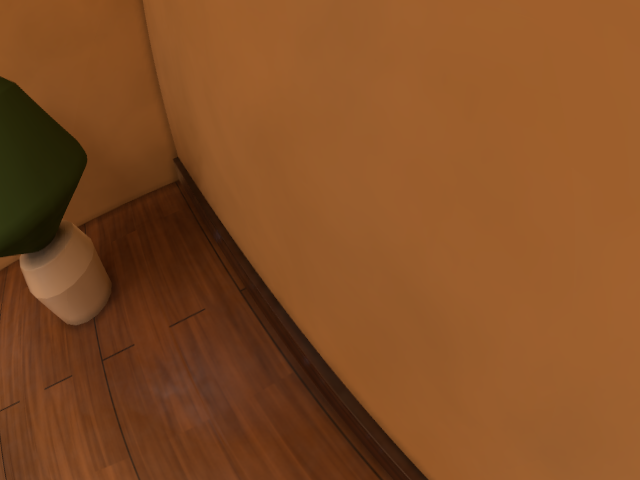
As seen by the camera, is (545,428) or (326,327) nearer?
(545,428)

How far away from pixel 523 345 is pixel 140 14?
1.513m

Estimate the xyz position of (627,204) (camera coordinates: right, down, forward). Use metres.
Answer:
(0.154, -0.018, 0.110)

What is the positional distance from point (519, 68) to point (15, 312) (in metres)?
1.634

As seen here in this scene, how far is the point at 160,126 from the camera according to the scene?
129.8 centimetres

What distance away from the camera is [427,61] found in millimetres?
182

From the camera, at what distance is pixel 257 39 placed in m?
0.347

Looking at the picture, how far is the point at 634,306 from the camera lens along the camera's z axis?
0.392 feet

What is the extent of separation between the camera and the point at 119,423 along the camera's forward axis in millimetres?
675

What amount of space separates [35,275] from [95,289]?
224 mm

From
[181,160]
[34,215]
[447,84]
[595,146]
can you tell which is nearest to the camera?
[595,146]

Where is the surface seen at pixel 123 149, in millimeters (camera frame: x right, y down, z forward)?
(-888, -409, 1245)

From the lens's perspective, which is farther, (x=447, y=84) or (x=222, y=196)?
(x=222, y=196)

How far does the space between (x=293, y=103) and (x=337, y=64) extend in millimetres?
102

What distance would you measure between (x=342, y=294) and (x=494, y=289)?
10.45 inches

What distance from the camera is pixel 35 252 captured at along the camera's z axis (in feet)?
2.424

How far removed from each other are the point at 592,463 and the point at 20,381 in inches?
55.86

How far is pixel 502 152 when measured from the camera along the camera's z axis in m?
0.168

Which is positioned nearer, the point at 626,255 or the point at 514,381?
the point at 626,255

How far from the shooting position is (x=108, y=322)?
36.04 inches

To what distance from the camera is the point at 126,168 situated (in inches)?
51.32

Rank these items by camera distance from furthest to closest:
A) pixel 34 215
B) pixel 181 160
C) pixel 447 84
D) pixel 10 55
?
pixel 181 160, pixel 10 55, pixel 34 215, pixel 447 84

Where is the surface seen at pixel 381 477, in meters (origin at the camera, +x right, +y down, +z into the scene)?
(0.142, 0.549, 0.603)
